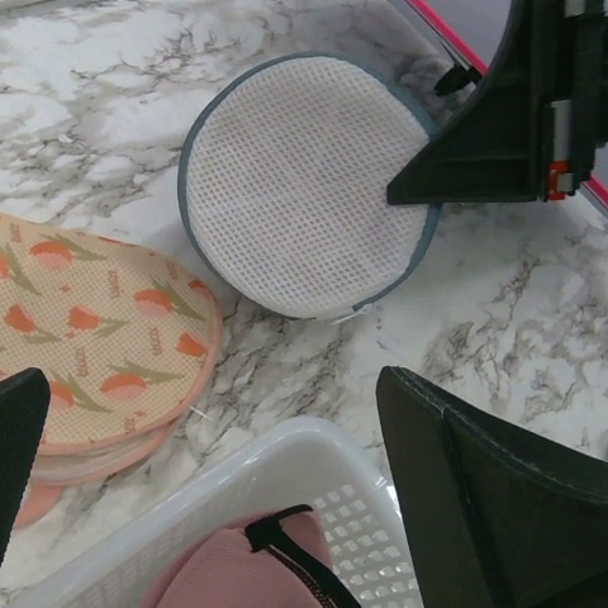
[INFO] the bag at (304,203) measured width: 0.166 m
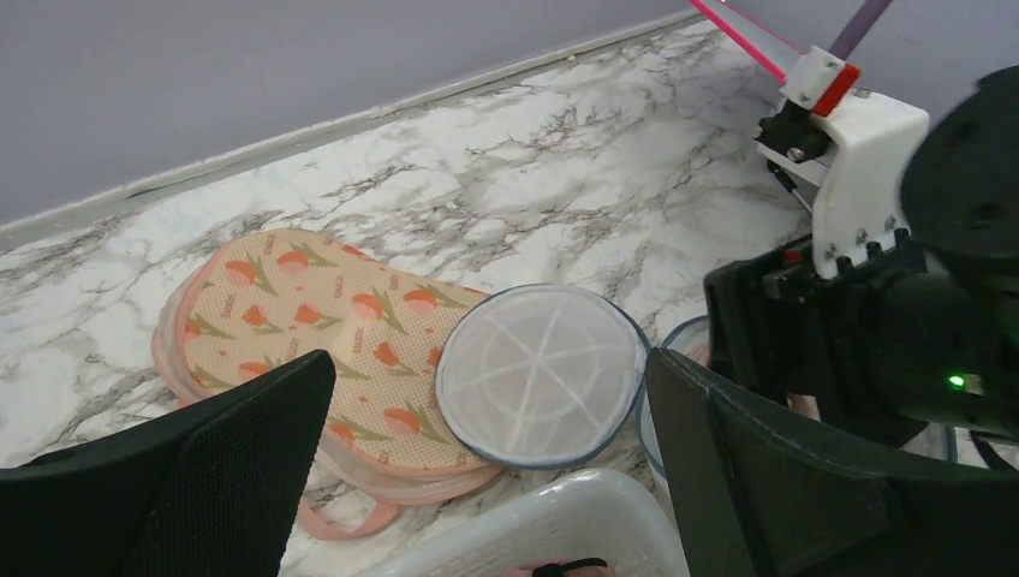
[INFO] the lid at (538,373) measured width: 0.155 m
